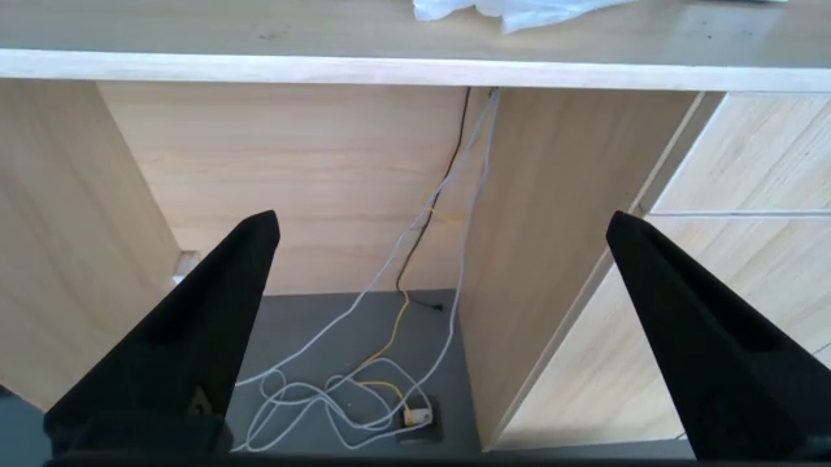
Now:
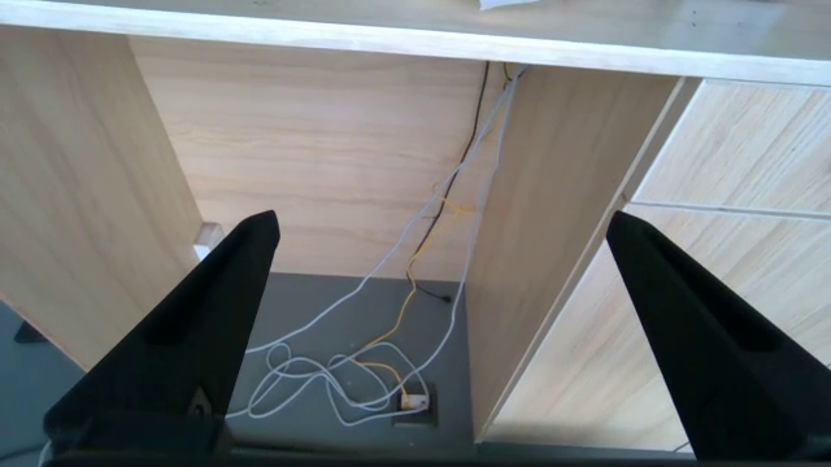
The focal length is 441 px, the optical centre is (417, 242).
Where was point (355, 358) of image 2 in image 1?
[352, 378]
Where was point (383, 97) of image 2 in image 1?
[367, 113]
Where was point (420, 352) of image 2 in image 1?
[418, 365]
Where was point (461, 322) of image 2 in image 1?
[458, 331]
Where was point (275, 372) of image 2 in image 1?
[271, 401]
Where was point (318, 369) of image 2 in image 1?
[316, 392]
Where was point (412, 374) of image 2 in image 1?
[413, 389]
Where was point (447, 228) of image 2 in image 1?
[436, 239]
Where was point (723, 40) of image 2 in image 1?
[742, 54]
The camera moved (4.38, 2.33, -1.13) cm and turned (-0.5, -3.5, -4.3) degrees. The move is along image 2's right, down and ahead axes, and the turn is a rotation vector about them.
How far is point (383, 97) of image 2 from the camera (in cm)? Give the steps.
Same point in image 1: (367, 113)
Lens distortion: small
Without the rotation = (367, 113) rotated by (0.5, 3.5, 4.3) degrees = (404, 107)
Shift in x = 404 - 383 = 21 px
Pixels from centre = 404 - 417 = -13 px
Depth = (focal length * move right - pixels from centre * move ahead) / shift = (441 * 4.38 - (-13) * (-1.13)) / 21 = (1931.58 - 14.69) / 21 = 1916.89 / 21 = 91.3 cm
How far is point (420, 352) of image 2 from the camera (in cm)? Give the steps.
Same point in image 1: (418, 365)
Lens distortion: small
Without the rotation = (418, 365) rotated by (0.5, 3.5, 4.3) degrees = (436, 362)
Shift in x = 436 - 420 = 16 px
Pixels from centre = 436 - 417 = 19 px
Depth = (focal length * move right - pixels from centre * move ahead) / shift = (441 * 4.38 - 19 * (-1.13)) / 16 = (1931.58 - (-21.47)) / 16 = 1953.05 / 16 = 122.1 cm
